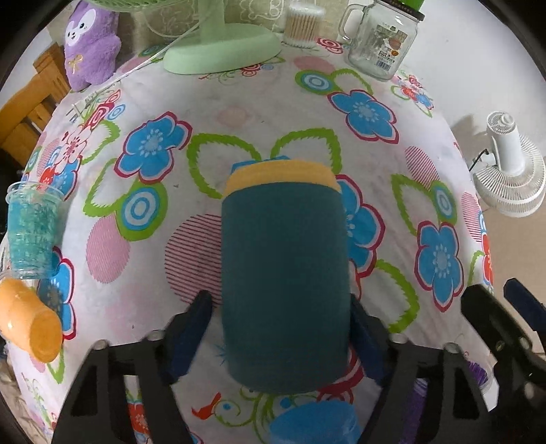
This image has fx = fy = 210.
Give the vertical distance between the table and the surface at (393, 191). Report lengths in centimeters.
0.0 centimetres
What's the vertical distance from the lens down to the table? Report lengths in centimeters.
13.7 centimetres
